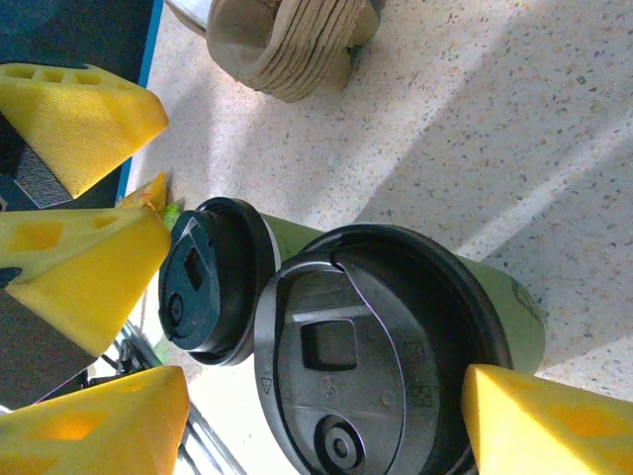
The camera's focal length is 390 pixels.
If the brown cup carrier and the black lid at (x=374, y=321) swapped places, would the brown cup carrier look smaller to the camera afterward? Format: JSON
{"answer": "no"}
If a depth image from this camera shows near things brighter, would the brown cup carrier appear darker than the black lid? Format: JSON
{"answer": "yes"}
